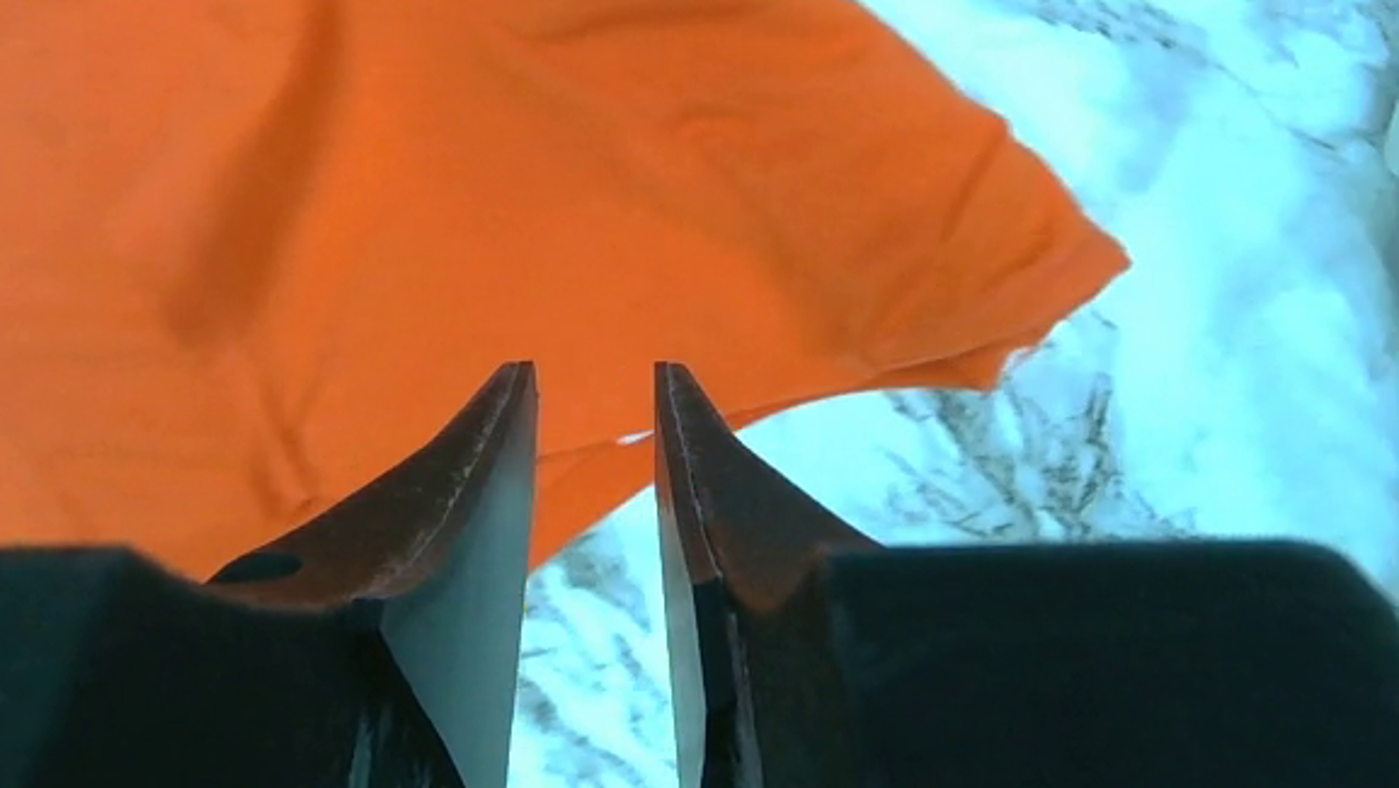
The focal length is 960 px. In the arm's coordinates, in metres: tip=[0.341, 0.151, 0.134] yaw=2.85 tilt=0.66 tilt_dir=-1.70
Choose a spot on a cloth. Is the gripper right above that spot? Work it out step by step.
Cloth: at (321, 61)
Going straight down, the gripper lands at: (663, 241)
Offset right in the picture ≈ -0.097 m
Offset up in the picture ≈ 0.049 m
Picture right, in the arm's axes = (cos(yaw), sin(yaw)) = (cos(2.85), sin(2.85)) = (-0.958, 0.287)
Picture up, in the arm's axes = (-sin(yaw), cos(yaw)) = (-0.287, -0.958)
Move = offset right × picture right + offset up × picture up = -0.097 × (-0.958, 0.287) + 0.049 × (-0.287, -0.958) = (0.079, -0.075) m
Goal = tip + move = (0.341, 0.151) + (0.079, -0.075) = (0.420, 0.076) m
Distance to move = √(0.079² + (-0.075)²) = 0.109 m
Lined up (within 0.02 m)? 0.109 ≥ 0.02, so no
